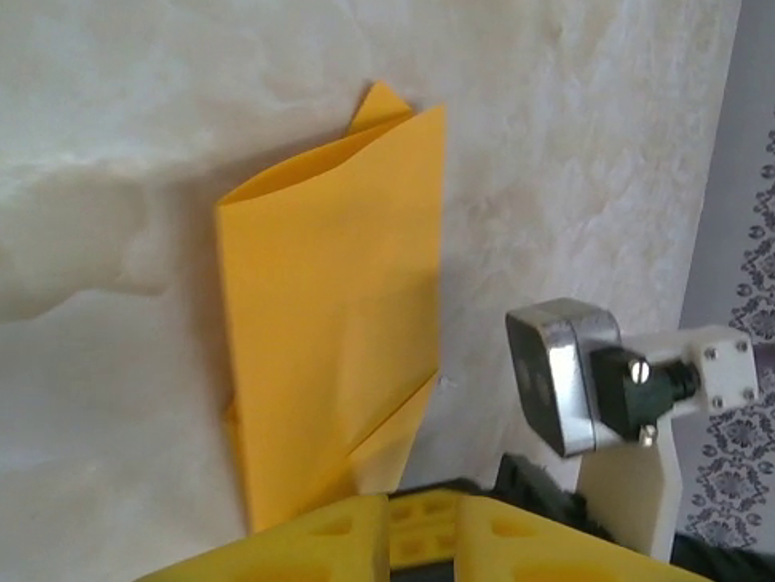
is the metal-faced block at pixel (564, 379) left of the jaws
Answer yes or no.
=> No
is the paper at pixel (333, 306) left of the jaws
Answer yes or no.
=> Yes
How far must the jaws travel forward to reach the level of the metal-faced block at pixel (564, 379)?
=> About 7.9cm
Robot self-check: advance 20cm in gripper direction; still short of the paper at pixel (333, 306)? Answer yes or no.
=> No
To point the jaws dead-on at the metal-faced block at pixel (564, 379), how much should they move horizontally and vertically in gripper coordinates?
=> Right: 4.0cm, down: 2.6cm
